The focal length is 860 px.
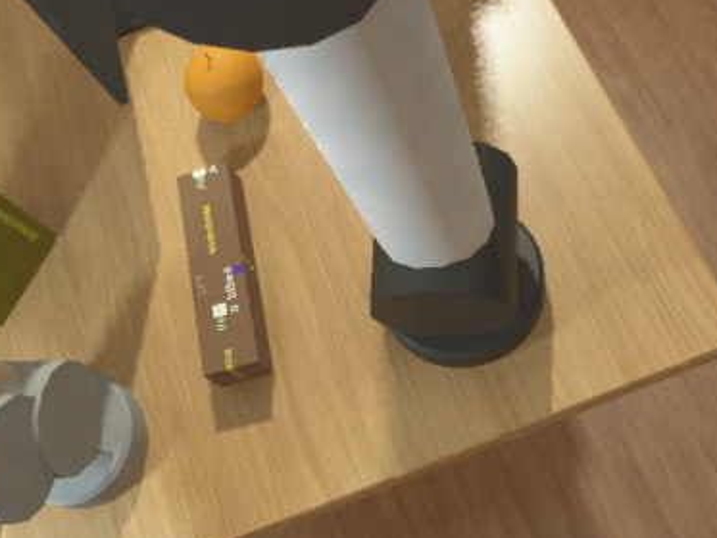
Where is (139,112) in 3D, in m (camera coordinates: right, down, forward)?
(-0.210, -0.150, 0.818)

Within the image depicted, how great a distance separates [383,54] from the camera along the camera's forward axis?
13.44 inches

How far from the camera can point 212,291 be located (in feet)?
2.258

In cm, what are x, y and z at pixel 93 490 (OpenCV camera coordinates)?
(-20.8, 17.4, 65.4)

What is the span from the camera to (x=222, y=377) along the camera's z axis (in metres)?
0.674

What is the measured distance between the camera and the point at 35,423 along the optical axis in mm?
561

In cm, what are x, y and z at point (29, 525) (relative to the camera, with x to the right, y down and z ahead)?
(-27.5, 21.5, 69.2)

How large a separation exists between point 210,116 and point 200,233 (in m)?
0.115

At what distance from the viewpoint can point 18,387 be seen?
56.8 centimetres

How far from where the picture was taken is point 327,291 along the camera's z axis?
70.6 centimetres

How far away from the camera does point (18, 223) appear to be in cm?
73.6

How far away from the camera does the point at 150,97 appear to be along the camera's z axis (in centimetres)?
82.2

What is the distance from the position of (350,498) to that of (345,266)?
0.187m

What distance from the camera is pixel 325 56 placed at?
0.332 metres
